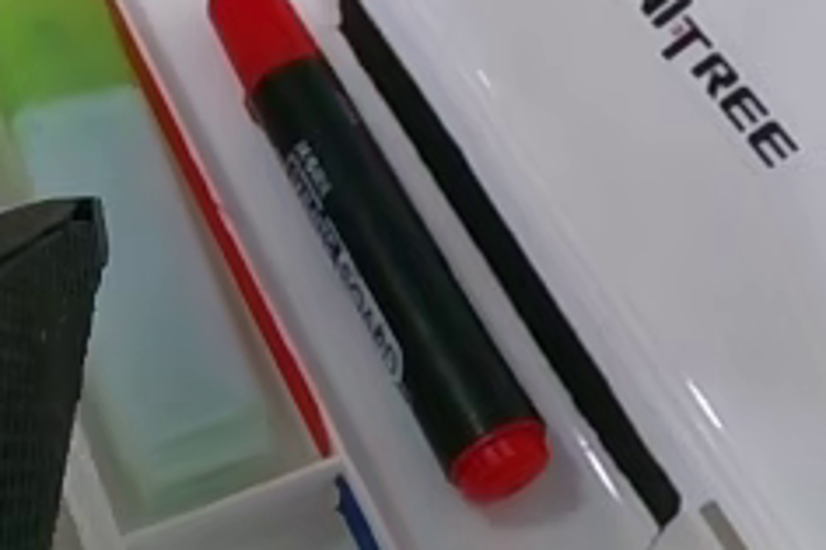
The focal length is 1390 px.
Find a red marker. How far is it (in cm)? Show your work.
Position in the image: (372, 271)
Endpoints: (334, 258), (415, 209)
Size in pixels = √((415 - 334)² + (258 - 209)²) = 95 px
Real size ≈ 1.8 cm
Distance = focal length · real size / size in pixels = 1390 · 1.8 / 95 = 26.3 cm
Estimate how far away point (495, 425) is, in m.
0.233
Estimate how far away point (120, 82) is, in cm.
29.3
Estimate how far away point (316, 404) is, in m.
0.244
